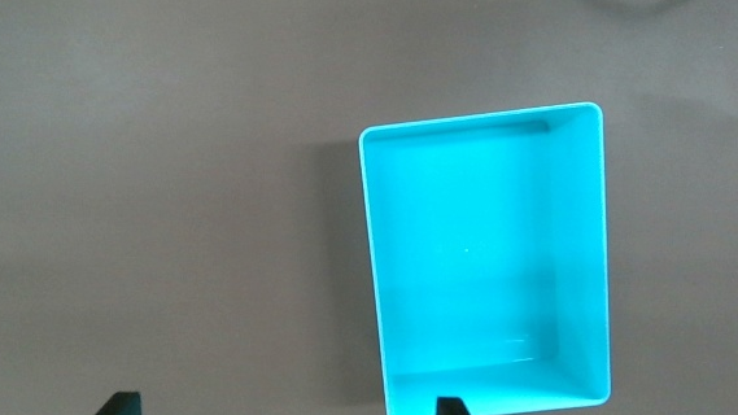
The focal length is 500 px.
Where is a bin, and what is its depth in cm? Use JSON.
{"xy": [485, 260], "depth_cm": 61.5}
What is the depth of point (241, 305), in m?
0.625
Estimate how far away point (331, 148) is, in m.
0.596
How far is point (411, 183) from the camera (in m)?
0.601
